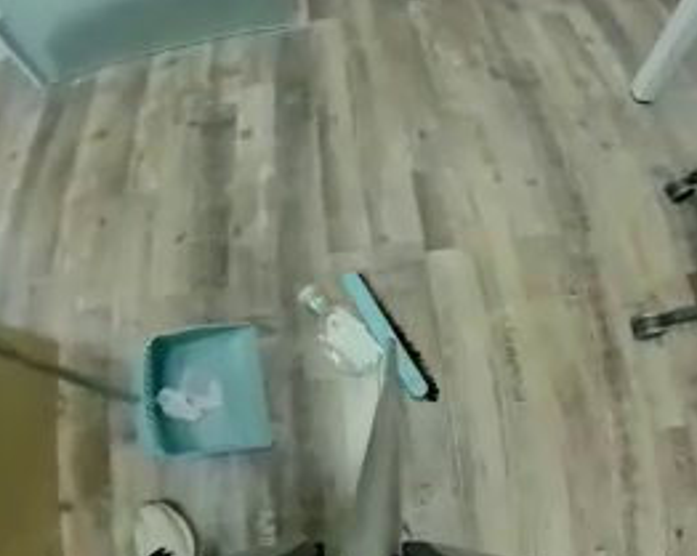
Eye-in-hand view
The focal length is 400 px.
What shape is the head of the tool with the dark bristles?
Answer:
It is a long, narrow, straight bar.
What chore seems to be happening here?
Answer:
Sweeping up litter
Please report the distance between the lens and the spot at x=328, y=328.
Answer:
~74 centimetres
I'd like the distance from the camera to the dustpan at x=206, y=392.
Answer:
~71 centimetres
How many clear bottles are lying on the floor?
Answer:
One
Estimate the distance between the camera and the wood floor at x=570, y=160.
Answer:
~85 centimetres
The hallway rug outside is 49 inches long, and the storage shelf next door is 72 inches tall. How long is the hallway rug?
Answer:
49 inches
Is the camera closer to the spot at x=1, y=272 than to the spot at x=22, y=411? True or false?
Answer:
false
